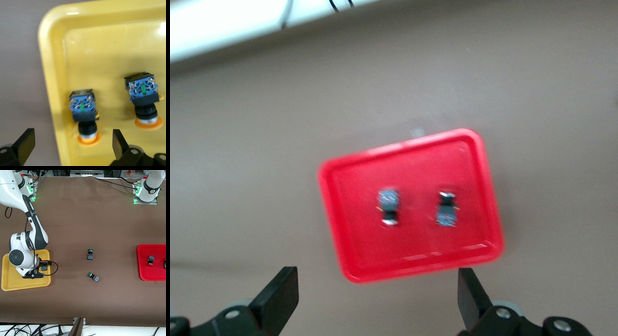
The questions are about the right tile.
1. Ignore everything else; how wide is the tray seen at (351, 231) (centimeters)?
34 centimeters
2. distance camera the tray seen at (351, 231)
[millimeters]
592 millimeters
